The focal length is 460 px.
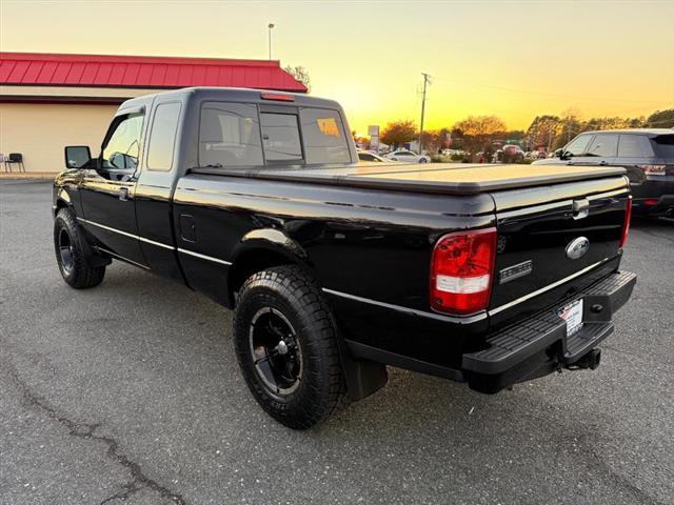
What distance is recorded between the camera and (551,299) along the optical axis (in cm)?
228

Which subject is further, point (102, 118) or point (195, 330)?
point (102, 118)

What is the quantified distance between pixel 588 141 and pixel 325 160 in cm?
701

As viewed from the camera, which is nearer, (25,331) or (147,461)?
(147,461)

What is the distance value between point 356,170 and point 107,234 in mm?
2593

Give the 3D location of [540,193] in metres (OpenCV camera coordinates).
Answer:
(0.93, -0.27, 2.08)

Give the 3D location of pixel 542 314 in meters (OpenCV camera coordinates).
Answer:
(1.00, 0.30, 2.22)

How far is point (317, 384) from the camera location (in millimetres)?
2258

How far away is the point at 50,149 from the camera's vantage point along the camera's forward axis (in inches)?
835

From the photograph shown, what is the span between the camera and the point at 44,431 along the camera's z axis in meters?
2.52

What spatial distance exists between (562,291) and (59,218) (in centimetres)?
499

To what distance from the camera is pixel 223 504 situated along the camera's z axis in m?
2.03

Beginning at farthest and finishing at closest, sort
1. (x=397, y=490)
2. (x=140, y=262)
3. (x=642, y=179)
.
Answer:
(x=642, y=179), (x=140, y=262), (x=397, y=490)

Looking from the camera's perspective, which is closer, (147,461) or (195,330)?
(147,461)

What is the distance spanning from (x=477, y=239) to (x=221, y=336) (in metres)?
2.64

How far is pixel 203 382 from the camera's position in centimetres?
306

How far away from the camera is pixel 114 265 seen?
5.92 m

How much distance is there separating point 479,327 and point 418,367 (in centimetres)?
33

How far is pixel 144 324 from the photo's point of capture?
4.03m

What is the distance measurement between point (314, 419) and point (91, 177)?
131 inches

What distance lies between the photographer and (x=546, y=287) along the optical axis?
2.22m

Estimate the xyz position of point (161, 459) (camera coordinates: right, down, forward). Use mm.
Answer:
(-889, 1049, 2312)

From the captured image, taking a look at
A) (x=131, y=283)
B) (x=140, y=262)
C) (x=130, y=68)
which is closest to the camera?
(x=140, y=262)
